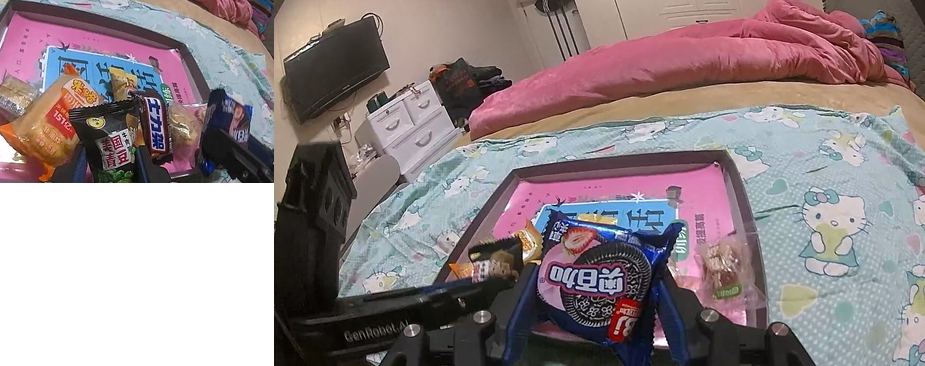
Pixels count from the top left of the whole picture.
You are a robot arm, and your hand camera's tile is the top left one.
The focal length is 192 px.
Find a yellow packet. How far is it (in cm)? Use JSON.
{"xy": [121, 82], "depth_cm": 20.7}
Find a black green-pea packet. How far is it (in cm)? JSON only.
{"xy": [114, 149], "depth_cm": 11.0}
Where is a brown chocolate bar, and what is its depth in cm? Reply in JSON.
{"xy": [156, 127], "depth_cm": 18.5}
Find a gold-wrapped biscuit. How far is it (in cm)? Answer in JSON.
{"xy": [14, 96], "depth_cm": 14.4}
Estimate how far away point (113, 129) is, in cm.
11.4
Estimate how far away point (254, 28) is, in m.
1.150
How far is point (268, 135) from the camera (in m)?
0.352
